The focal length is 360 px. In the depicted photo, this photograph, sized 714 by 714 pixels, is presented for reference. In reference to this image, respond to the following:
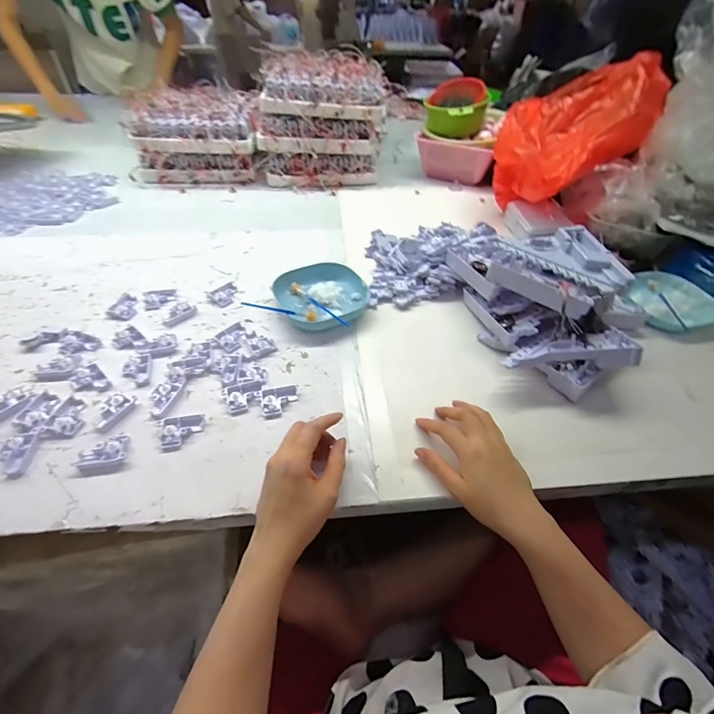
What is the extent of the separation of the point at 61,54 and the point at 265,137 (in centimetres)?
183.8

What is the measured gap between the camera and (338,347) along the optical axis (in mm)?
527

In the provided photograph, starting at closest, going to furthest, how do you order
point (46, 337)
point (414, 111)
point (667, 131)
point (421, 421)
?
point (421, 421), point (46, 337), point (667, 131), point (414, 111)

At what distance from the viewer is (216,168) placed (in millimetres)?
883

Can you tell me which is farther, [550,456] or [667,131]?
[667,131]

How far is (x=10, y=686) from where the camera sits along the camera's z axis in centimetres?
75.9

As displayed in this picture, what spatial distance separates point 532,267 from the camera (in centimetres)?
51.8

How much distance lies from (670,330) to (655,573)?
1.643 feet

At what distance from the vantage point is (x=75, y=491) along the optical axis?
0.377 m

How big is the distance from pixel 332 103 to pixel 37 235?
2.192ft

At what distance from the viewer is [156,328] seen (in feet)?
1.766

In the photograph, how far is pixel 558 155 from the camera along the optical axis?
68.5cm

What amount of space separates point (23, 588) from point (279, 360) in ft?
1.928

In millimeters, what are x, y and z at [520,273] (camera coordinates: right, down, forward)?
(220, -112, 487)

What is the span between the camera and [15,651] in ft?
2.526

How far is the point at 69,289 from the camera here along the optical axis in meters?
0.607

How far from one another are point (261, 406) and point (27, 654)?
0.892m

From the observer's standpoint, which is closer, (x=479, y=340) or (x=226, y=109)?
(x=479, y=340)

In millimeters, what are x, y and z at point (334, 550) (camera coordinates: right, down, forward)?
(-58, 498, 932)

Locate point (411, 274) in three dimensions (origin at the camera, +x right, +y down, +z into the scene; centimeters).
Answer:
(9.3, -14.0, 61.6)

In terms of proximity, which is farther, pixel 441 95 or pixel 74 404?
pixel 441 95

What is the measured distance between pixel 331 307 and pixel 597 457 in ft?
1.358

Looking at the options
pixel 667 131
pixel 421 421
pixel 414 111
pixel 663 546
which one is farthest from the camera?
pixel 414 111
